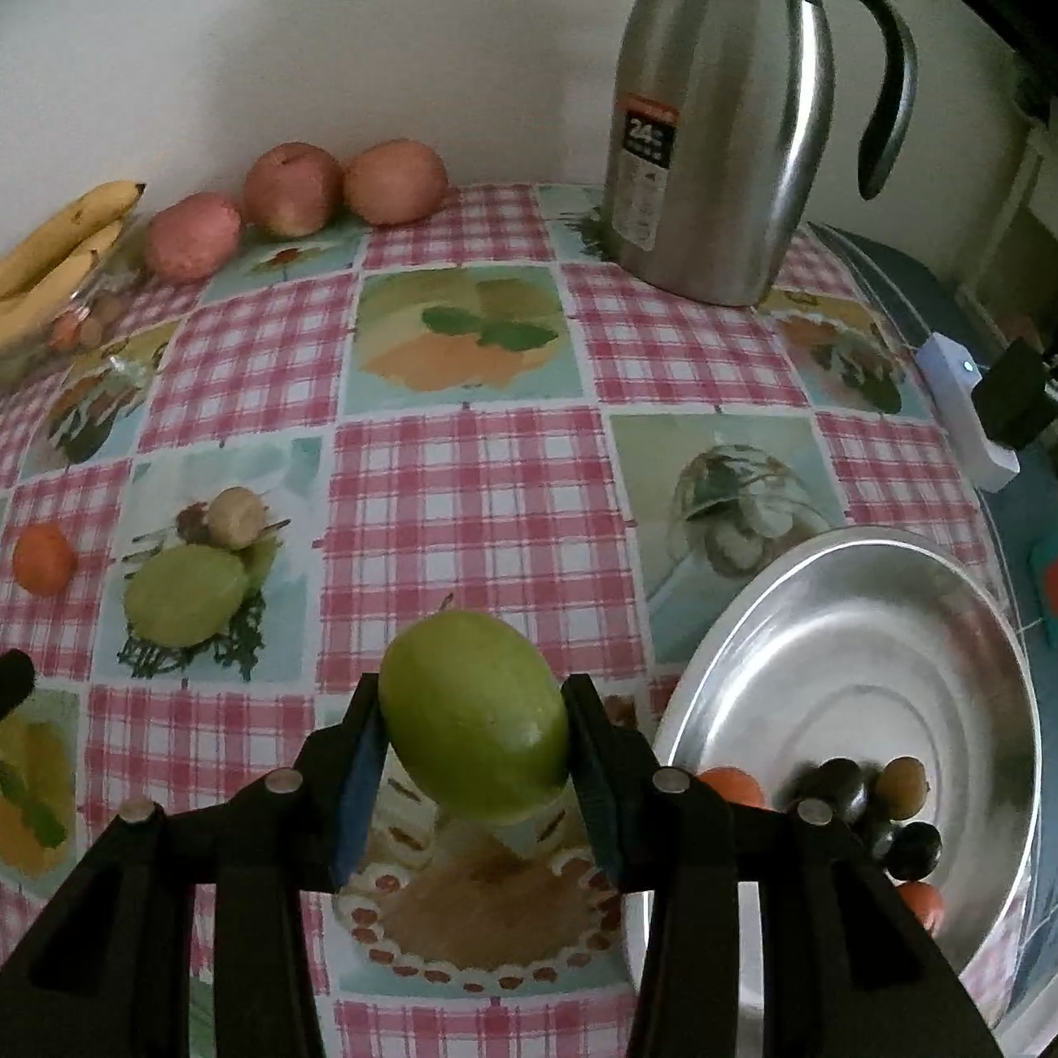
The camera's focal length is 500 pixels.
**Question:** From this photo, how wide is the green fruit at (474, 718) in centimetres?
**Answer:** roughly 3.6 centimetres

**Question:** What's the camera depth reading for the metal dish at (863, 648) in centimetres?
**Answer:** roughly 16.4 centimetres

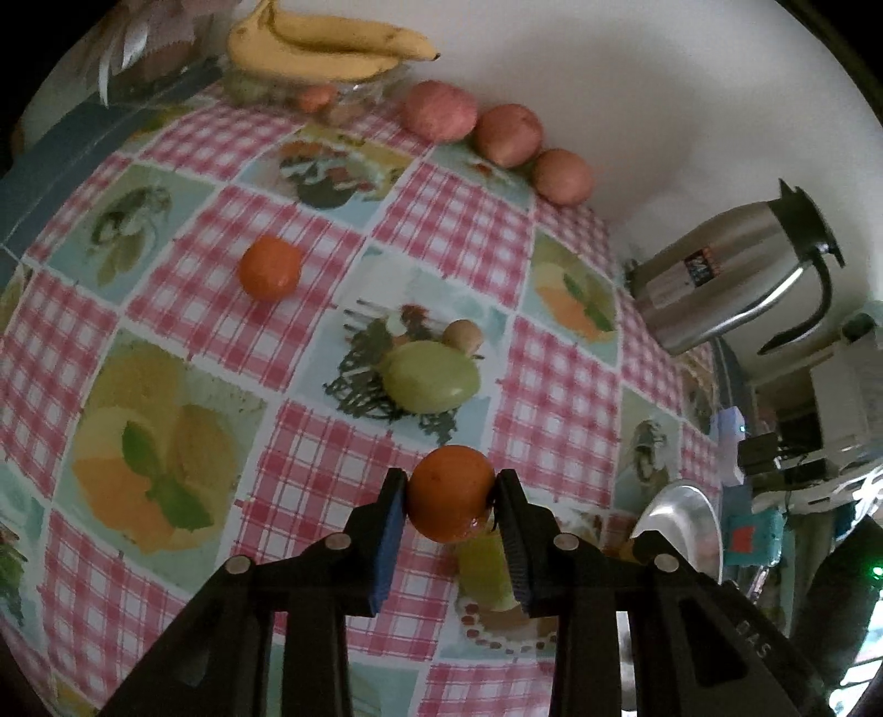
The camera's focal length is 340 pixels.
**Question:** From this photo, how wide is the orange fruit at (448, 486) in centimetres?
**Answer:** roughly 2.8 centimetres

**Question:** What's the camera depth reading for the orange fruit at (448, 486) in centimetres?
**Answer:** roughly 10.9 centimetres

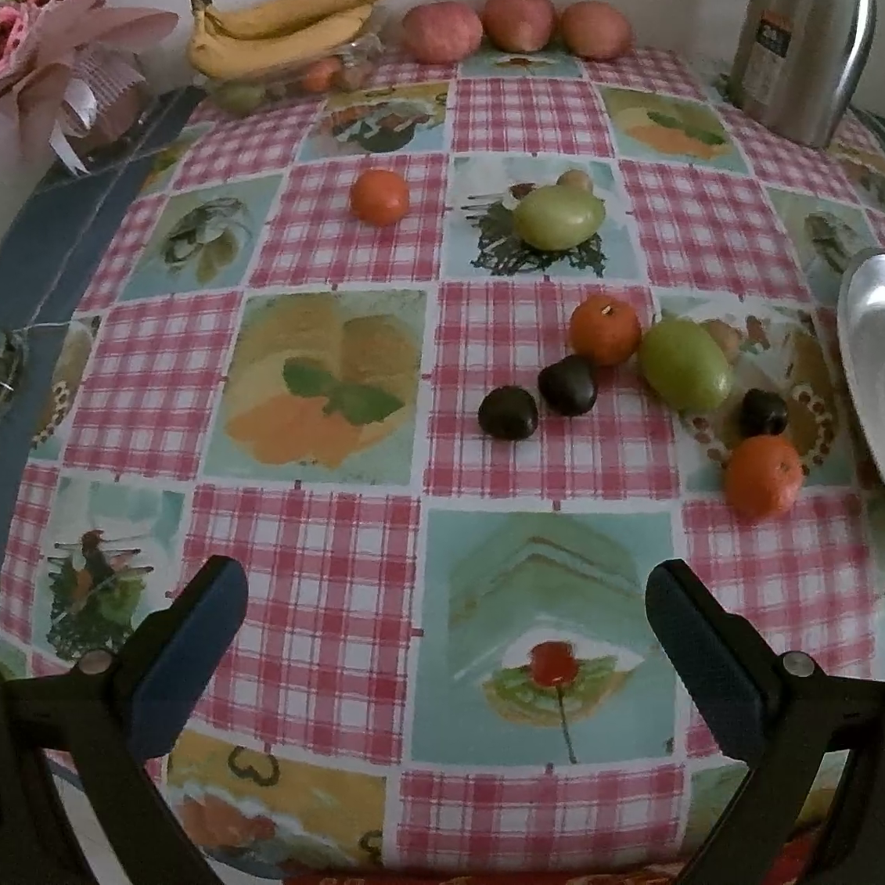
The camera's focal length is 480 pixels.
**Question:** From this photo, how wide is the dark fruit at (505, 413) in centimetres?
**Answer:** roughly 2.6 centimetres

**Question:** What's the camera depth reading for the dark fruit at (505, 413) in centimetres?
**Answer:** roughly 21.1 centimetres

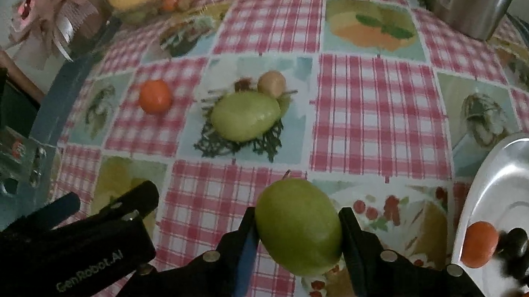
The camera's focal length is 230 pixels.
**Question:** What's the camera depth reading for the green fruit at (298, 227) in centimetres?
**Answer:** roughly 9.0 centimetres

